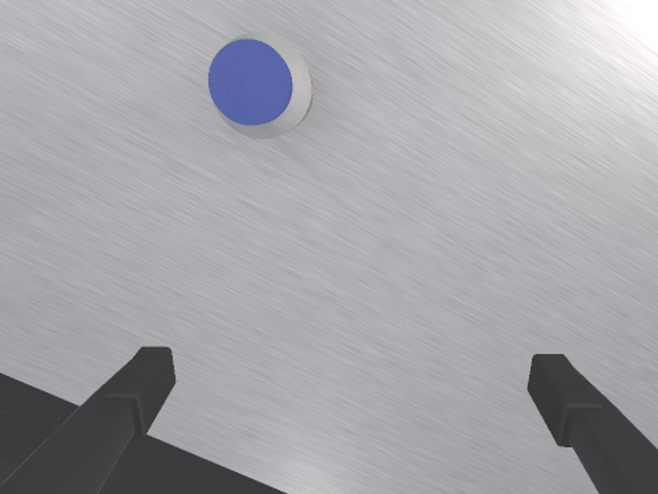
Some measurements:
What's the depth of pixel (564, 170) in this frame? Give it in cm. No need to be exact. 29
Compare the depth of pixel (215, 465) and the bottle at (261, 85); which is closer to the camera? bottle at (261, 85)
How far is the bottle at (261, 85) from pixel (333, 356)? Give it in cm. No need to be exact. 21
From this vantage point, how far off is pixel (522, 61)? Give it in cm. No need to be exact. 27
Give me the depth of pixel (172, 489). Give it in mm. 619
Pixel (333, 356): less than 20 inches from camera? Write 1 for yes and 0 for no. 1
